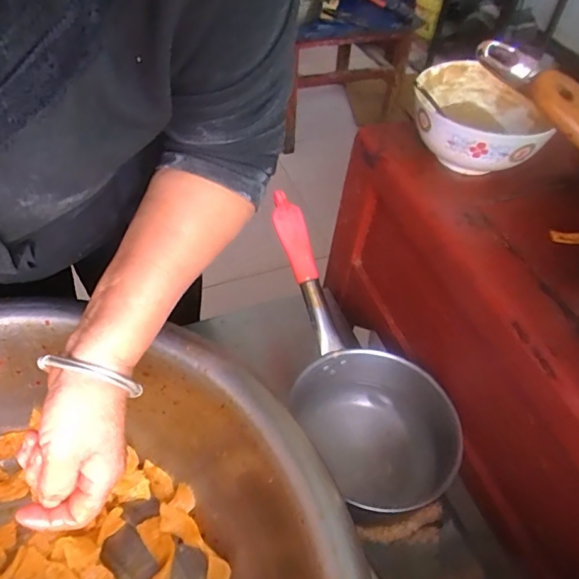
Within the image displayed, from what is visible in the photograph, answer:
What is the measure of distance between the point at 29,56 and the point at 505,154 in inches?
14.62

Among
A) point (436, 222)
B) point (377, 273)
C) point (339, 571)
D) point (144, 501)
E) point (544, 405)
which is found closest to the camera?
point (339, 571)

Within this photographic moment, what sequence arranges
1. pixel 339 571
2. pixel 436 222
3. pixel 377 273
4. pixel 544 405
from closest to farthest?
pixel 339 571
pixel 544 405
pixel 436 222
pixel 377 273

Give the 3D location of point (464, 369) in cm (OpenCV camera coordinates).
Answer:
(16.3, 7.4, 46.0)

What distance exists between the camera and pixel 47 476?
317 mm

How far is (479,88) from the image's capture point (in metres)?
0.506

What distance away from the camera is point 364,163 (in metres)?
0.530

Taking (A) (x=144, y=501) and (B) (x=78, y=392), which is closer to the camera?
(B) (x=78, y=392)

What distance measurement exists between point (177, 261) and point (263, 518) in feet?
0.728

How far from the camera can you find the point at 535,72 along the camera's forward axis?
277mm

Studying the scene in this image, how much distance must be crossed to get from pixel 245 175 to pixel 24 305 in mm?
235

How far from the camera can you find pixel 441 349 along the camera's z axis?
0.489 m

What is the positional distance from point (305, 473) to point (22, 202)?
259 millimetres

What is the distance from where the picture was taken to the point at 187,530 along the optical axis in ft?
1.527

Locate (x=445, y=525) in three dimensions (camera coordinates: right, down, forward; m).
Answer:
(0.153, 0.231, 0.487)

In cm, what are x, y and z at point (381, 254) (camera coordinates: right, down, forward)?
(10.3, -4.0, 55.5)

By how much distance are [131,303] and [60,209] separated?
84 millimetres

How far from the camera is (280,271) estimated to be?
741 mm

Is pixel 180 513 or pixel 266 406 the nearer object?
pixel 266 406

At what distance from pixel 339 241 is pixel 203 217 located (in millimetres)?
299

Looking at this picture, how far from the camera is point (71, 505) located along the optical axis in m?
0.335

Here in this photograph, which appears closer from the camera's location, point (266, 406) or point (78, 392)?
point (78, 392)

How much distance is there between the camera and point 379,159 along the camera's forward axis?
1.651ft
